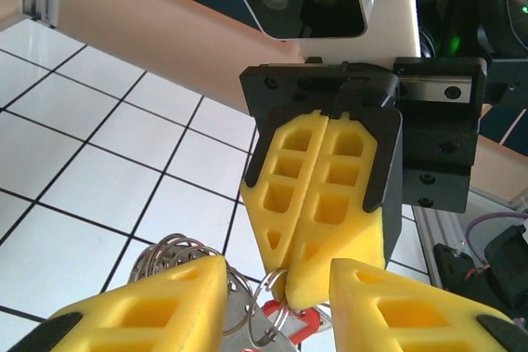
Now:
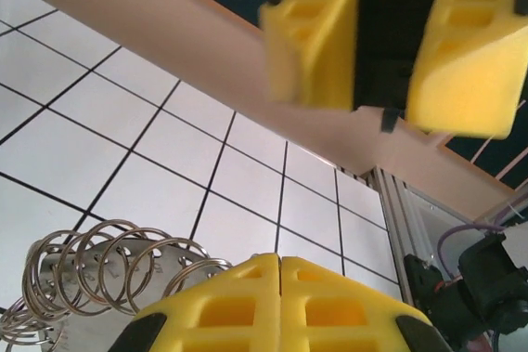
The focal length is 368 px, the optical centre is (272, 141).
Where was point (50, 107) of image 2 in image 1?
[90, 141]
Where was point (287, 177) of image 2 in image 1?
hidden
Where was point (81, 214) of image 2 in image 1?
[126, 238]
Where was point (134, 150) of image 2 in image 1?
[166, 173]
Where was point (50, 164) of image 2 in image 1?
[95, 195]
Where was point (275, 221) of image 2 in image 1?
hidden
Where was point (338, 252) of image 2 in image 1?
hidden
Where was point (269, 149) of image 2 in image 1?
hidden
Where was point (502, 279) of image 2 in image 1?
out of view
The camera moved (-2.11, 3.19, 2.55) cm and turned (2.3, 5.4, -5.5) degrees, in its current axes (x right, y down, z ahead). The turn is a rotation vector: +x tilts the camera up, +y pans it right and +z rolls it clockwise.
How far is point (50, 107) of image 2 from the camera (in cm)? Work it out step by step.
Match in image 1: (90, 141)
Lens distortion: small
Without the rotation = (90, 141) rotated by (-2.3, -5.4, 5.5) degrees = (45, 136)
Disparity in y = 136 - 107 = 29 px
Pixels from centre = 136 - 141 = -5 px
Depth = (focal length × move down - pixels from centre × move ahead) / disparity = (368 × 3.19 - (-5) × 2.55) / 29 = (1173.92 - (-12.75)) / 29 = 1186.67 / 29 = 40.9 cm
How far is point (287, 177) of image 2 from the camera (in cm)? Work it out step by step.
Match in image 1: hidden, so can't triangulate
Depth by eye ≈ 54.9 cm
